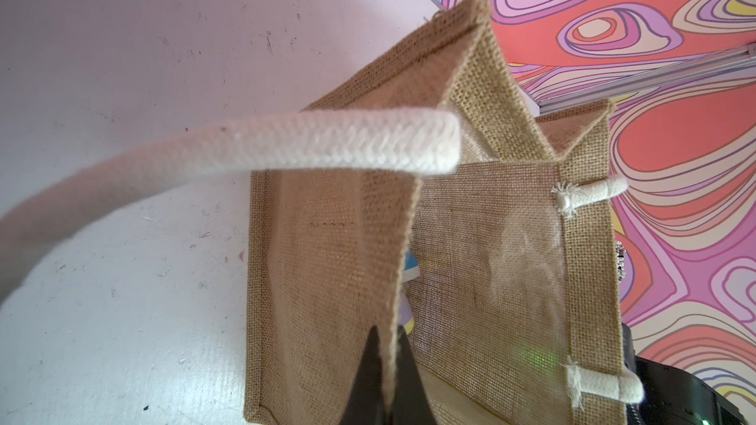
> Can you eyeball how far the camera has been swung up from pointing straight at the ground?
41°.
